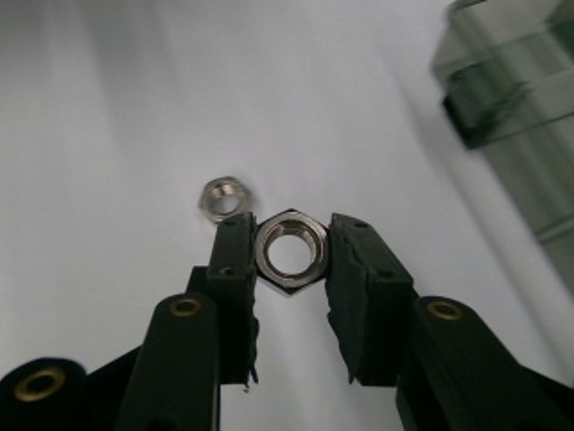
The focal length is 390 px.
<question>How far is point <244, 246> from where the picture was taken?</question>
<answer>Depth: 8.8 cm.</answer>
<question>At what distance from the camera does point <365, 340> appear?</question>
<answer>Its depth is about 7.7 cm.</answer>
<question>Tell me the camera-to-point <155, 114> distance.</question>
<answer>19.8 cm, roughly.</answer>
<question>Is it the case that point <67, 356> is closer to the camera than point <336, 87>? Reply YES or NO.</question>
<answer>YES</answer>
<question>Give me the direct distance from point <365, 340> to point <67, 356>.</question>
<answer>Approximately 14.1 cm.</answer>
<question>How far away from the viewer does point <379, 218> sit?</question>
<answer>I'd estimate 17.7 cm.</answer>
